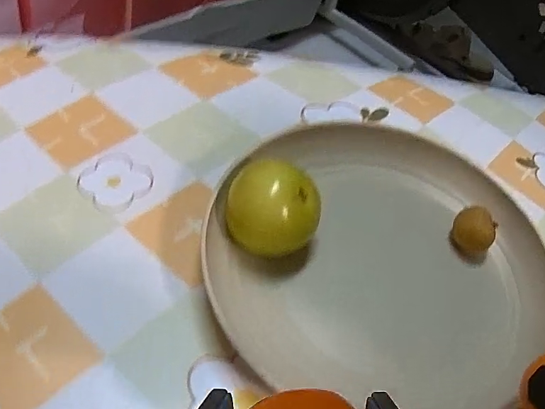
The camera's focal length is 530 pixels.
Question: If the green round fruit at (273, 215) and the small brown fruit at (474, 230) traded places in a tray, with the small brown fruit at (474, 230) moving to where the green round fruit at (273, 215) is, which way in the image would the small brown fruit at (474, 230) move, left or right?
Answer: left

Question: Sweeping a sheet leftward across the whole view, which ends up covered last: the small brown fruit at (474, 230) or the green round fruit at (273, 215)?
Answer: the green round fruit

Question: Would placing the green round fruit at (273, 215) require less free space than placing the small brown fruit at (474, 230)?
Answer: no

